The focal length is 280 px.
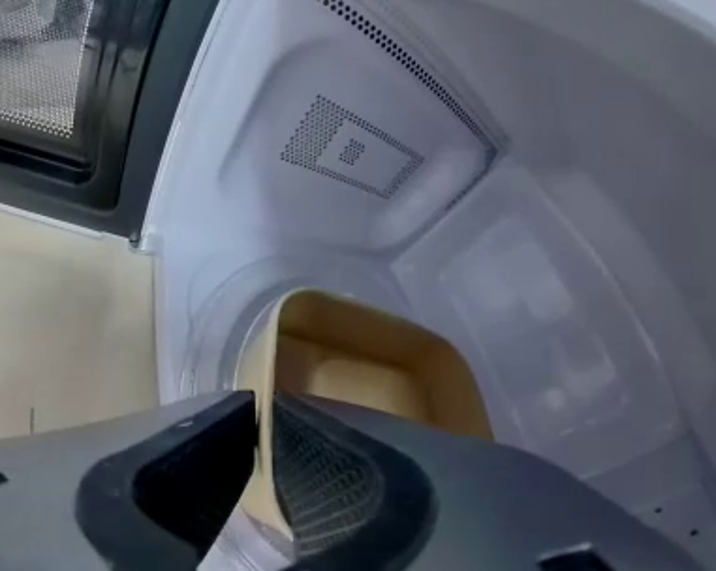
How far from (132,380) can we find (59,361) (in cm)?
4.9

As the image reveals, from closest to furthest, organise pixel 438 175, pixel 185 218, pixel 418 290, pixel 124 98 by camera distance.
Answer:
pixel 124 98 → pixel 185 218 → pixel 438 175 → pixel 418 290

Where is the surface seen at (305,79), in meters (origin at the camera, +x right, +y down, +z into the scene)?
(-0.023, -0.114, 0.132)

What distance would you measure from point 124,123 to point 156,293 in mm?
115

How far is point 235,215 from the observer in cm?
18.5

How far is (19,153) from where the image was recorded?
84mm

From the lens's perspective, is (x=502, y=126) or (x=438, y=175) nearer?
(x=502, y=126)

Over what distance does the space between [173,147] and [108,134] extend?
4.1cm

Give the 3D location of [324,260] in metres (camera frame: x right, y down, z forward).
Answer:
(-0.031, -0.024, 0.266)

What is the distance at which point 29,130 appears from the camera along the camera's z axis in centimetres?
7.9

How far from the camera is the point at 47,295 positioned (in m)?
0.115

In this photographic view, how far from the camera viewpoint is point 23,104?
0.067 meters

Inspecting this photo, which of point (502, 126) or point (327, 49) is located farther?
point (502, 126)

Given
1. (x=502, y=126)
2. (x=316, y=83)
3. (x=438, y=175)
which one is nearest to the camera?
(x=316, y=83)

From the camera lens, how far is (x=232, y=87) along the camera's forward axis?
109 millimetres

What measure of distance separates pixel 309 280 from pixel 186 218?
0.372ft

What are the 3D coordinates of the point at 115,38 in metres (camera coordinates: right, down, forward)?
(-0.107, -0.120, 0.071)

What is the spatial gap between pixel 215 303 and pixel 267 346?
7.3 cm

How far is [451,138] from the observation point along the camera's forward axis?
224 millimetres

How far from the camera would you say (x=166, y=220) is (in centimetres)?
15.8

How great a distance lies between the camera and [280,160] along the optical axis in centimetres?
18.0

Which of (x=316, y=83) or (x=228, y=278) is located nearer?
(x=316, y=83)
